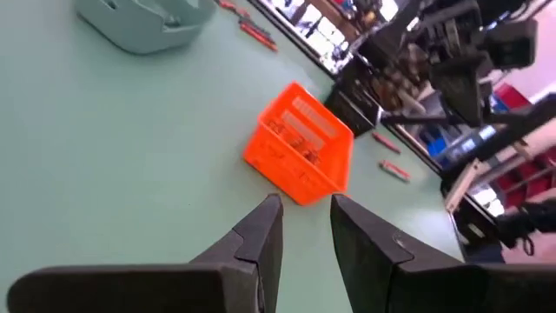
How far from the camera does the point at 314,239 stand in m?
0.36

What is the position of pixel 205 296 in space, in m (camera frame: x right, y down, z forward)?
(-0.010, 0.018, 0.037)

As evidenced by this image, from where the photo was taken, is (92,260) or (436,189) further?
(436,189)

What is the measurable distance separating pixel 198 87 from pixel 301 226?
25.3cm

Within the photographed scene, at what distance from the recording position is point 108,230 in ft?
0.69

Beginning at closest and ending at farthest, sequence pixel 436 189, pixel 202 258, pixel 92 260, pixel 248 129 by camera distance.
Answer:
pixel 202 258, pixel 92 260, pixel 248 129, pixel 436 189

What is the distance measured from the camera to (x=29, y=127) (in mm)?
226

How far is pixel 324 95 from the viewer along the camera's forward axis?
65.6 centimetres

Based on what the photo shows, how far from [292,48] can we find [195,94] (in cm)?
41.8

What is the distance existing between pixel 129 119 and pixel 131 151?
0.151ft

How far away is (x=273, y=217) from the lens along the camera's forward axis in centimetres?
8.4

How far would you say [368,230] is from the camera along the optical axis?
74 millimetres

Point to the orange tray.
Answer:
(297, 144)

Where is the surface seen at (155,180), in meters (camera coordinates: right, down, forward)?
(-0.120, 0.020, 0.269)

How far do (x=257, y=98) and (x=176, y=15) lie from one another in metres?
0.18

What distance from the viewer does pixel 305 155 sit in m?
0.41

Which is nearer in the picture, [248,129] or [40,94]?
[40,94]

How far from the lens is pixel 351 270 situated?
0.08m
